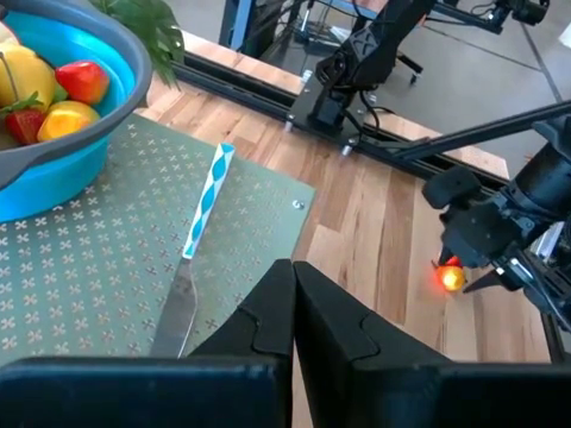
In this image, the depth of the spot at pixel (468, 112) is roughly 301 cm.
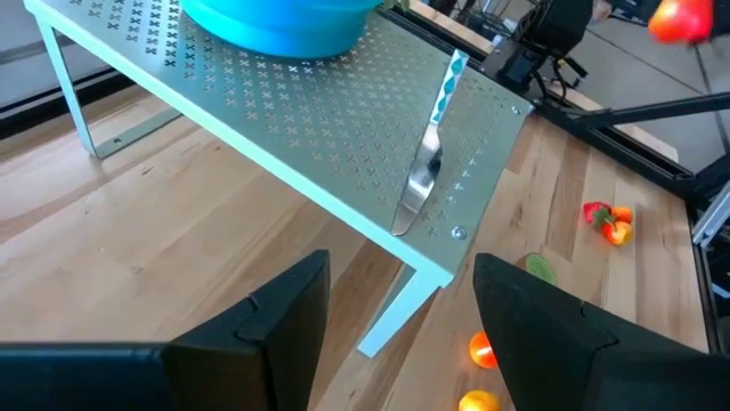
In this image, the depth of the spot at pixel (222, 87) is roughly 23 cm.
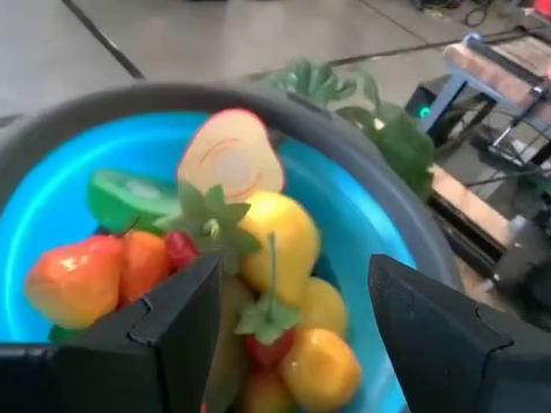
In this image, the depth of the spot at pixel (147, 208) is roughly 16 cm.
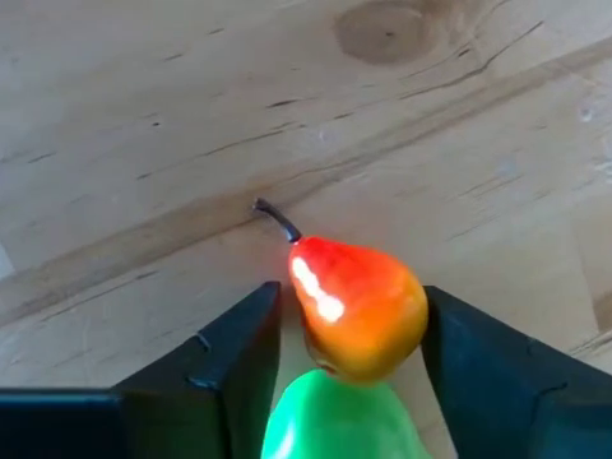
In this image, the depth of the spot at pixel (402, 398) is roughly 12 cm.
